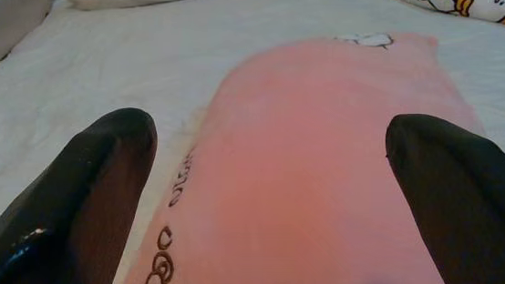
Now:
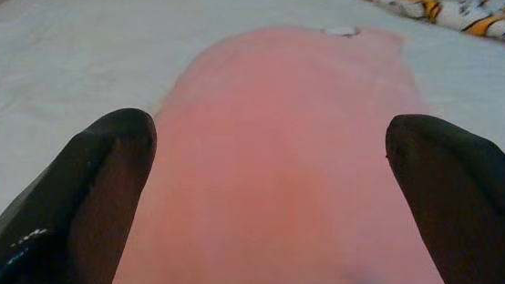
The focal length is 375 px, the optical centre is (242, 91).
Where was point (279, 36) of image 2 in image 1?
[312, 55]
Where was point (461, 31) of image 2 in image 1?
[497, 22]
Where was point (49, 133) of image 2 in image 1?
hidden
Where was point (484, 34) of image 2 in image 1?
out of view
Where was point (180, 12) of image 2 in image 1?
[205, 25]
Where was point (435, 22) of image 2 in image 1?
[467, 15]
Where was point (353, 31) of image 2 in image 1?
[385, 37]
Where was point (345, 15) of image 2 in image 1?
[372, 14]
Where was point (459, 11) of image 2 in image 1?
[493, 1]
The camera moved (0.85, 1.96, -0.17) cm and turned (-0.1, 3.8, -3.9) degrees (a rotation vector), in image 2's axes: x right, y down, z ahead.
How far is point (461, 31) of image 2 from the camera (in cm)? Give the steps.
In image 1: (497, 22)
Lens distortion: small
Corrected for the turn = (497, 22) rotated by (0.1, -3.8, 3.9) degrees = (466, 40)
Parallax in y = 40 - 31 = 9 px, too small to triangulate
Depth ~ 74.3 cm
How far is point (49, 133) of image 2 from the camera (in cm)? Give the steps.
In image 1: hidden, so can't triangulate
Depth ~ 43.4 cm
